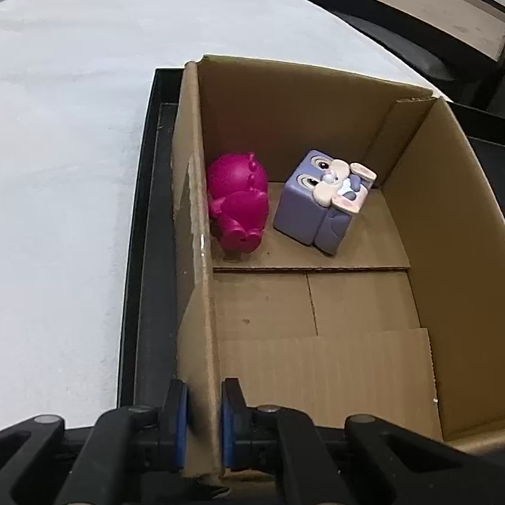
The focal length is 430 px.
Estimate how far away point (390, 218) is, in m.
0.270
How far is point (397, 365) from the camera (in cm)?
22.4
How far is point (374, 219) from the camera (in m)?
0.269
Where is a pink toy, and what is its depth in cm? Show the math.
Pixel: (237, 180)
Edges: (235, 154), (240, 251)
Apparent size = sqrt((240 - 235)^2 + (251 - 154)^2) = 97 px
Actual size: about 5.5 cm
Depth = focal length * actual size / apparent size = 430 * 5.5 / 97 = 24.4 cm
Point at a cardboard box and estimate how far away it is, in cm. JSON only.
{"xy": [417, 327], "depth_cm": 23.9}
